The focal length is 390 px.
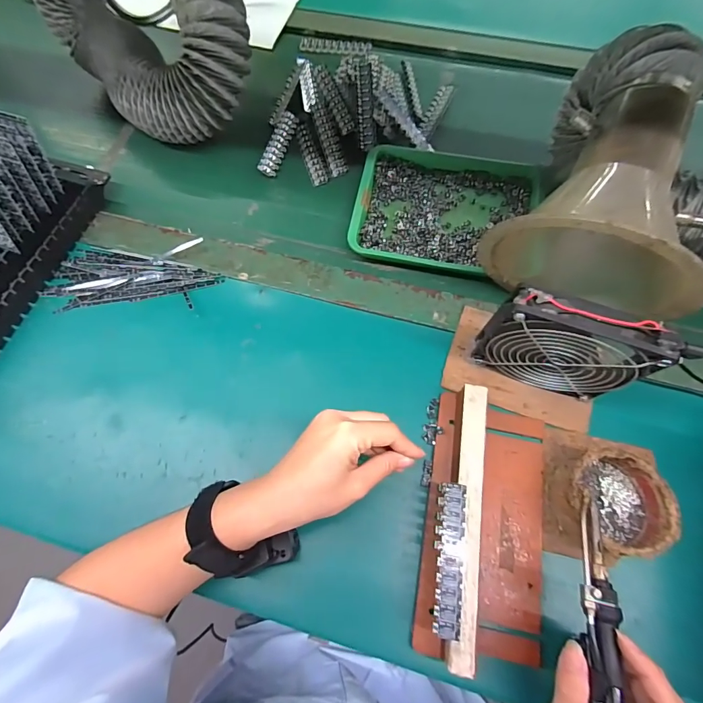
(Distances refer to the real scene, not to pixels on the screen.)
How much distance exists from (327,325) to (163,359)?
180mm

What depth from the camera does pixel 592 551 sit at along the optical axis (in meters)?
0.302

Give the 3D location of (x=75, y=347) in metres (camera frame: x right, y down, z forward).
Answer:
(-0.303, -0.004, 0.419)

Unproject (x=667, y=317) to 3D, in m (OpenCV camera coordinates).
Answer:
(0.277, -0.029, 0.361)

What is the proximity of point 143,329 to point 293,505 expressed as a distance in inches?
11.06

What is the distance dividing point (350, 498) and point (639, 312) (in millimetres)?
324

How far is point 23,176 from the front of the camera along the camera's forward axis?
41.8 cm

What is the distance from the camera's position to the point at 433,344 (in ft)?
1.387

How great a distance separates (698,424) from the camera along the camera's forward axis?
0.399 meters

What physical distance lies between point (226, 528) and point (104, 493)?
0.549 ft

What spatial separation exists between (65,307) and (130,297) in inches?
2.91

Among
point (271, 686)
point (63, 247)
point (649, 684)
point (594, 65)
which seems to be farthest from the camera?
point (63, 247)

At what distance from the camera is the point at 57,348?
0.420 meters

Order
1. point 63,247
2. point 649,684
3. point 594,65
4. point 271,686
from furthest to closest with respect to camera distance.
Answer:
1. point 63,247
2. point 594,65
3. point 271,686
4. point 649,684

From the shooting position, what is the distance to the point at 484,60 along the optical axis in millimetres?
603

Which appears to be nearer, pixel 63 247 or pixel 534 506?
pixel 534 506

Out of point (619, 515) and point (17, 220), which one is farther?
point (17, 220)

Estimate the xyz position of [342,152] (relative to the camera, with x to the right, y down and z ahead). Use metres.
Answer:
(-0.012, -0.262, 0.523)

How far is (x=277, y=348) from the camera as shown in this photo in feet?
1.365

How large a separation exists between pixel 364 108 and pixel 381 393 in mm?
374

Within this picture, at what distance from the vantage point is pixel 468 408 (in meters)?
0.360

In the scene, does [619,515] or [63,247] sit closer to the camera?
[619,515]

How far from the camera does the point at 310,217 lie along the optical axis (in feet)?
1.631
